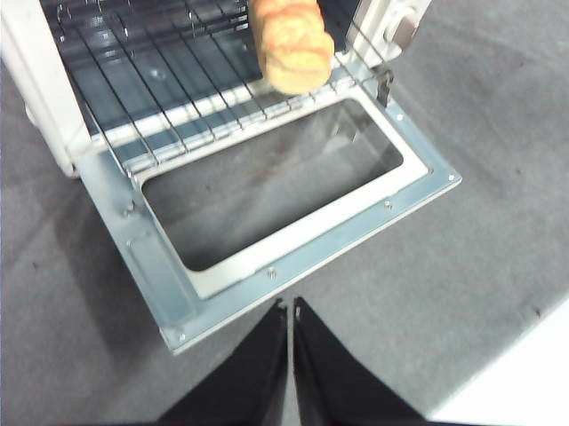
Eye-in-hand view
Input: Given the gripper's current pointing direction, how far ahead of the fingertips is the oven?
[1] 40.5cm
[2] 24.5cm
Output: [2]
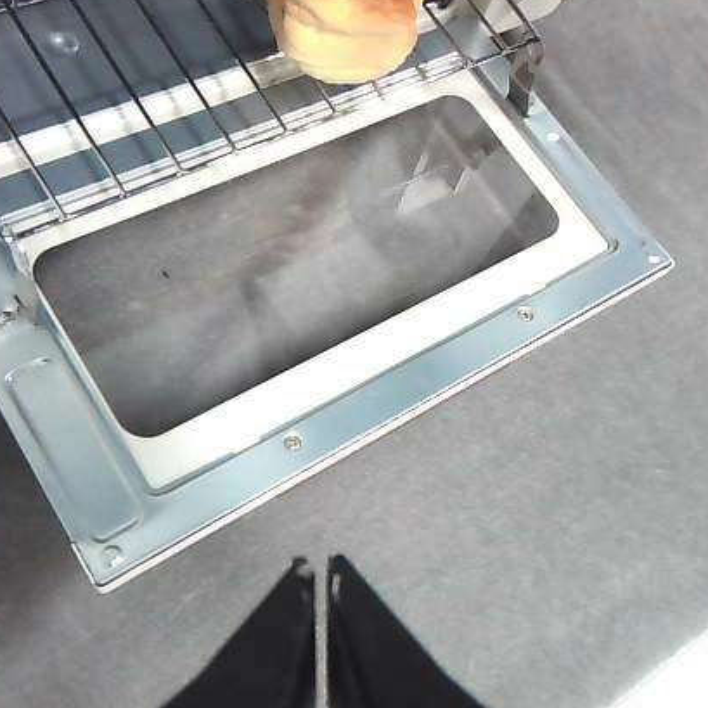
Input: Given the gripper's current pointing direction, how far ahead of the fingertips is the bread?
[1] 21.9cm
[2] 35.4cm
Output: [1]
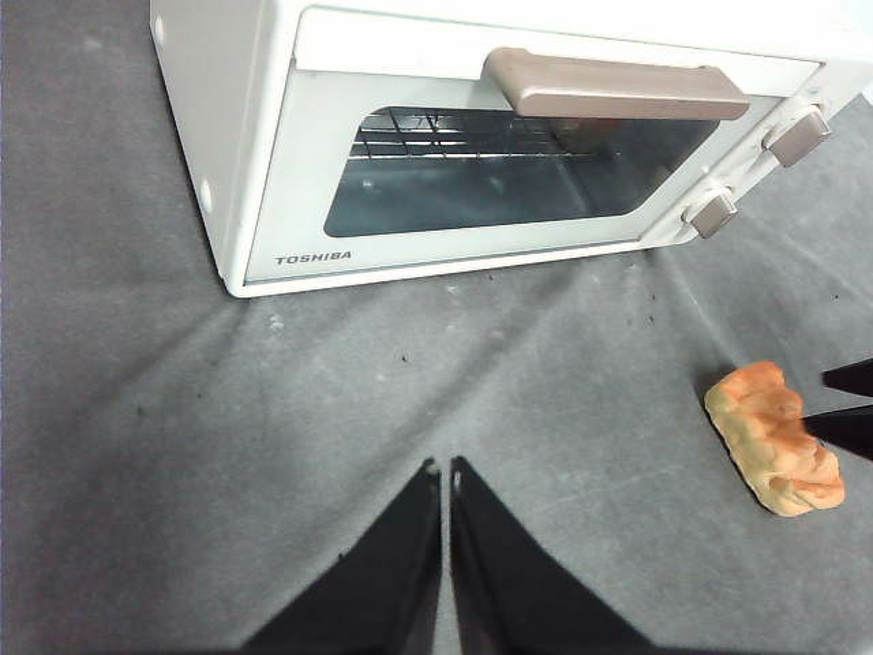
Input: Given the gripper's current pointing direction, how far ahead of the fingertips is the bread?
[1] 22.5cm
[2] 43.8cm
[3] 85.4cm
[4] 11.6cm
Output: [1]
